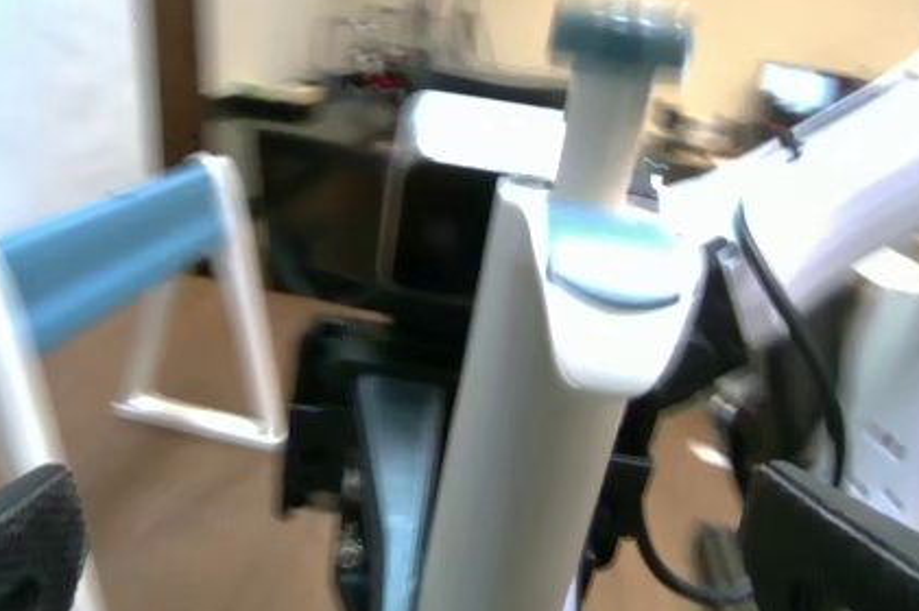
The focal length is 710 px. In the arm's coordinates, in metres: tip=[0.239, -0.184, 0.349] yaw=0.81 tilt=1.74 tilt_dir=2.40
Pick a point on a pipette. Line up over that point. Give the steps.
Pipette: at (553, 356)
Spot straight below the gripper: below the picture
Offset right in the picture ≈ 0.020 m
Offset up in the picture ≈ 0.016 m
Picture right, in the arm's axes = (cos(yaw), sin(yaw)) = (cos(0.81), sin(0.81)) = (0.689, 0.724)
Picture up, in the arm's axes = (-sin(yaw), cos(yaw)) = (-0.724, 0.689)
Move = offset right × picture right + offset up × picture up = 0.020 × (0.689, 0.724) + 0.016 × (-0.724, 0.689) = (0.002, 0.026) m
Target = tip + move = (0.239, -0.184) + (0.002, 0.026) = (0.241, -0.158) m
Length of the move = √(0.002² + 0.026²) = 0.026 m
Lined up before the move (within 0.02 m)? 0.026 ≥ 0.02, so no
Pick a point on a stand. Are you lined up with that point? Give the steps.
Stand: at (116, 256)
Spot straight below the gripper: below the picture
Offset right in the picture ≈ -0.206 m
Offset up in the picture ≈ 0.369 m
Picture right, in the arm's axes = (cos(yaw), sin(yaw)) = (cos(0.81), sin(0.81)) = (0.689, 0.724)
Picture up, in the arm's axes = (-sin(yaw), cos(yaw)) = (-0.724, 0.689)
Move = offset right × picture right + offset up × picture up = -0.206 × (0.689, 0.724) + 0.369 × (-0.724, 0.689) = (-0.409, 0.105) m
Target = tip + move = (0.239, -0.184) + (-0.409, 0.105) = (-0.170, -0.079) m
Length of the move = √((-0.409)² + 0.105²) = 0.422 m
Lined up (within 0.02 m)? 0.422 ≥ 0.02, so no
